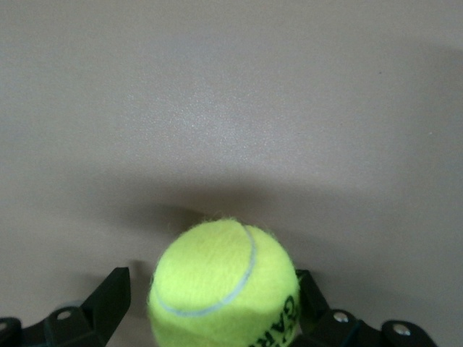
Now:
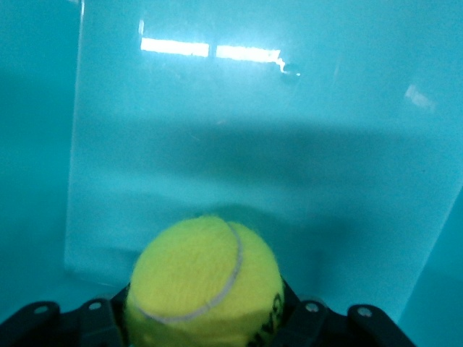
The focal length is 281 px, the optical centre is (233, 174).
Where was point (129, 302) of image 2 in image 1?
on the gripper
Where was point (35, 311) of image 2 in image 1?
on the gripper
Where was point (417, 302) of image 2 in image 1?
out of view
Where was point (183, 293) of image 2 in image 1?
moved
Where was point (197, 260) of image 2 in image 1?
moved
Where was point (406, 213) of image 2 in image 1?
out of view
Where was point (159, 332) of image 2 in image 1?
moved
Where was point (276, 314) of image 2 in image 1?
on the gripper
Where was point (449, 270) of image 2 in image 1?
out of view
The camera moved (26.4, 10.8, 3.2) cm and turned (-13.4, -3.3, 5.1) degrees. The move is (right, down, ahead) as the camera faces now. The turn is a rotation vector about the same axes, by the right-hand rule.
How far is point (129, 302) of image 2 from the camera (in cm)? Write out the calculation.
In image 1: it moves with the camera, so can't triangulate
Depth by eye ≈ 9.8 cm
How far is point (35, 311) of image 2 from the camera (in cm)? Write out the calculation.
In image 1: it moves with the camera, so can't triangulate
Depth by eye ≈ 10.2 cm
